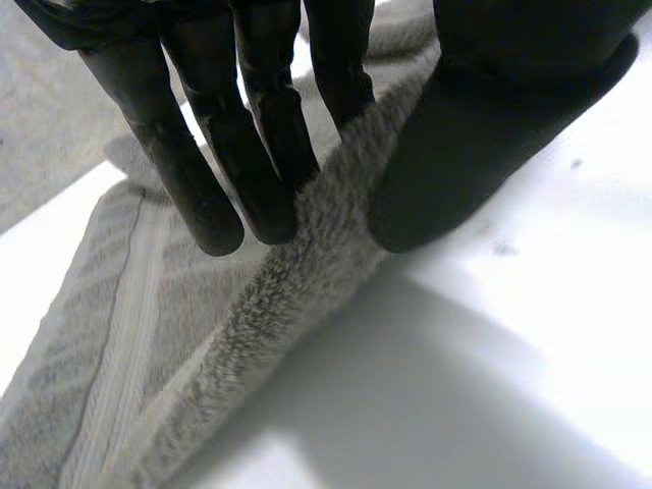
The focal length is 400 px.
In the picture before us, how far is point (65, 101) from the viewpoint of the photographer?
1.994 ft

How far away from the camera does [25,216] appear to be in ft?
2.034

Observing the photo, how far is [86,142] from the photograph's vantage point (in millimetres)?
639

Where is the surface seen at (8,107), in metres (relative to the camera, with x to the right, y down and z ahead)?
(-0.460, -0.203, 0.573)

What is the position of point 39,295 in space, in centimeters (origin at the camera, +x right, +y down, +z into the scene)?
(-32.7, 5.5, 45.0)

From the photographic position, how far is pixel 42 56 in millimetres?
577

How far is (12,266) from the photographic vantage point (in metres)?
0.511

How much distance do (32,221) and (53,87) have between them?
0.204 m

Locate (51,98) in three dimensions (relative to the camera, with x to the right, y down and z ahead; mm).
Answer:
(-415, -226, 597)

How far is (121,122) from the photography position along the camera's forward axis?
2.168 feet

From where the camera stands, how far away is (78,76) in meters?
0.609

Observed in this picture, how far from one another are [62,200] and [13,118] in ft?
0.429

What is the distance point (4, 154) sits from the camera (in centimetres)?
58.5

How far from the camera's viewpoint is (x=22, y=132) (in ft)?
1.936
